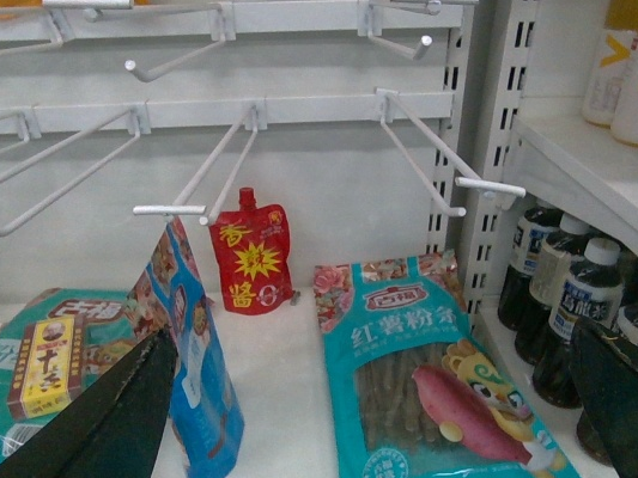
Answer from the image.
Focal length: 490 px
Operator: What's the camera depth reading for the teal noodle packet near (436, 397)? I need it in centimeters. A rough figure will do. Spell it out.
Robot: forty-five centimetres
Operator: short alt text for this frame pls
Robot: Packaged foods and dark bottles on white shelving
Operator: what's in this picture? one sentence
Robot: A white store-style shelf with empty metal hooks above several packaged foods, including a red spouted pouch and teal packets, with dark bottles along the right and black gripper fingers at the lower edges.
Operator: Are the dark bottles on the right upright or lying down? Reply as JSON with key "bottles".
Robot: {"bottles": "upright"}
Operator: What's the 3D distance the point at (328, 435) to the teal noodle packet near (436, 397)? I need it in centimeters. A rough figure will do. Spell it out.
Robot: eleven centimetres
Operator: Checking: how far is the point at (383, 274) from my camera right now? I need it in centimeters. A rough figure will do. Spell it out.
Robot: sixty-six centimetres
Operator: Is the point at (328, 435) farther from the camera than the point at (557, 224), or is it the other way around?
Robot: the point at (557, 224)
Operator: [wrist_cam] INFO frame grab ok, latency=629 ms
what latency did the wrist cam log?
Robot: The wrist cam logged a latency of 629 ms.
